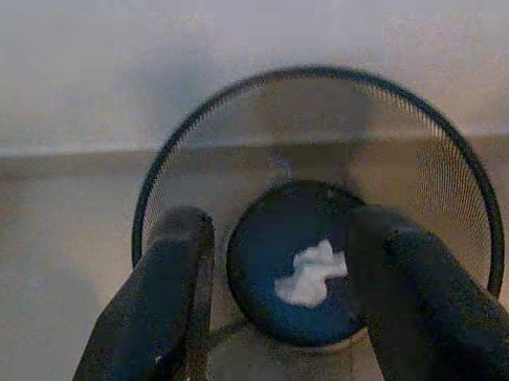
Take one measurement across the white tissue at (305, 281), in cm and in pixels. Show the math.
Real size ≈ 8.8 cm
Endpoints: (287, 302), (332, 251)
Apparent size = √((332 − 287)² + (302 − 251)²) = 68 px
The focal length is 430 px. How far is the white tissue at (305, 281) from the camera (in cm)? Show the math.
Distance from the camera = focal length × real size / apparent size = 430 × 8.8 / 68 = 55.6 cm
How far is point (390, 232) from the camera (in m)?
0.077
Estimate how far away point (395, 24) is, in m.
0.274
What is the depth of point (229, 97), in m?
0.349
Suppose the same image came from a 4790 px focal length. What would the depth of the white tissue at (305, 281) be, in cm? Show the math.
Distance from the camera = focal length × real size / apparent size = 4790 × 8.8 / 68 = 619.9 cm
